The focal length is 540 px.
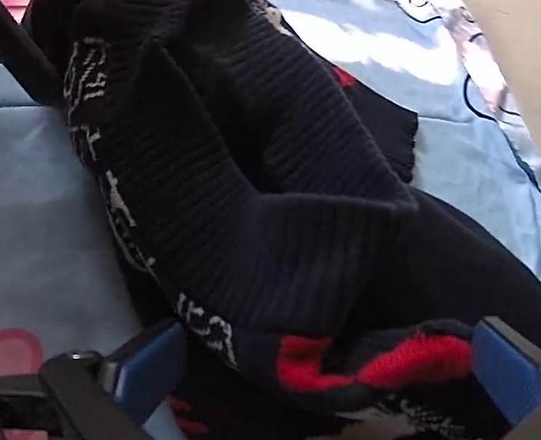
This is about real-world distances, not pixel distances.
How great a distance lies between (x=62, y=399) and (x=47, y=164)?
18.8 cm

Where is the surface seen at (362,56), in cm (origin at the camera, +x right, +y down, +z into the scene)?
(7.5, -13.4, 43.1)

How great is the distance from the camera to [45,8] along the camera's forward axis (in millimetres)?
232

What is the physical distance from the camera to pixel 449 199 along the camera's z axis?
1.237 ft

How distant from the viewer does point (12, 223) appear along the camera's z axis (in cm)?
22.1

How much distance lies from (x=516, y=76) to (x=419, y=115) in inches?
8.50

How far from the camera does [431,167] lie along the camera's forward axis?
388 millimetres

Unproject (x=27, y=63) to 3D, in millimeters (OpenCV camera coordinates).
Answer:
(-97, -60, 194)

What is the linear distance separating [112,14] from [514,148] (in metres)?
0.394

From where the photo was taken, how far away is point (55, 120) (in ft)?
0.828

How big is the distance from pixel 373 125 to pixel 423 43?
0.187 m

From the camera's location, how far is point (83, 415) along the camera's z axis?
73 millimetres

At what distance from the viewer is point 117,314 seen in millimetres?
225

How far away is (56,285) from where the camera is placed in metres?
0.219

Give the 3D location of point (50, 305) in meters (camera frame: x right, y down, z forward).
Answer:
(-0.092, 0.036, 0.214)

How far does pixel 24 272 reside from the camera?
214 mm
